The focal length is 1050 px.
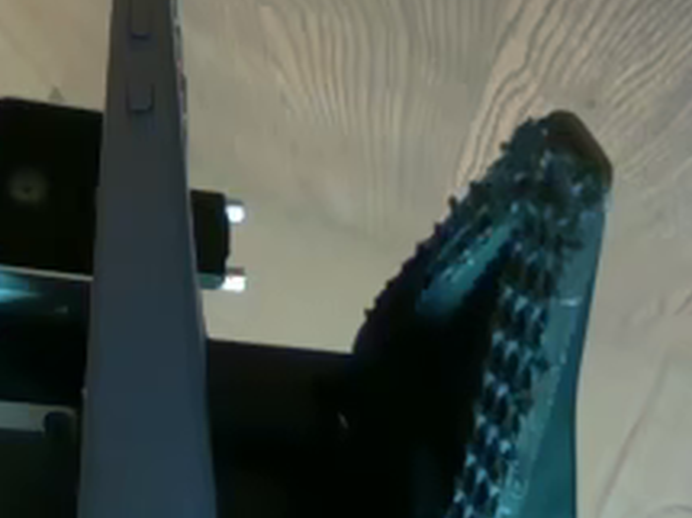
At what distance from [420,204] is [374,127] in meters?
0.15

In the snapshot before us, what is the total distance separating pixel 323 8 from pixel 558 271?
1.265ft

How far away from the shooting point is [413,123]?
0.62 m

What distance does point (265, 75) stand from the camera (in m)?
0.65

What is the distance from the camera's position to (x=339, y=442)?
0.20 m

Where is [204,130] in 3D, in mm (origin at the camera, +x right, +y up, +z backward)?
(-119, 107, -861)

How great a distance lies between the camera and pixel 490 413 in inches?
6.30

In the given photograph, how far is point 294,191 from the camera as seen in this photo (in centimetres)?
94.6

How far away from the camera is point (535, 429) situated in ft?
0.50

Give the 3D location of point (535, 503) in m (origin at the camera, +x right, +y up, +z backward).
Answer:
(0.026, -0.035, -0.155)

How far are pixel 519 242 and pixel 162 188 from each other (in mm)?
60

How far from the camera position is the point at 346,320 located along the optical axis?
39.50 inches

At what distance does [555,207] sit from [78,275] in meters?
0.10

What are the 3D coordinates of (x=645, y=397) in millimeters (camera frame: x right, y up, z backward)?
(261, -123, -989)

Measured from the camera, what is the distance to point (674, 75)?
1.439 ft

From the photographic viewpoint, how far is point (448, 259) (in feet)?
0.57

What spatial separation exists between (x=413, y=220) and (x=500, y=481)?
713 millimetres
